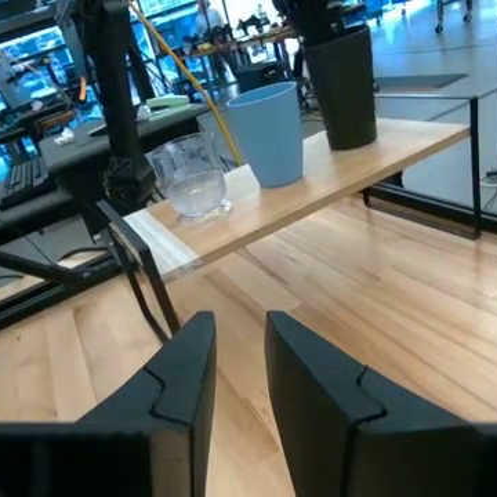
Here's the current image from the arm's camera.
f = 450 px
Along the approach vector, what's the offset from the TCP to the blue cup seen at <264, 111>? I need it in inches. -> 15.8 inches ahead.
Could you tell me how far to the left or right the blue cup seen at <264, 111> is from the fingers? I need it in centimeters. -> Roughly 5.2 centimeters to the right.
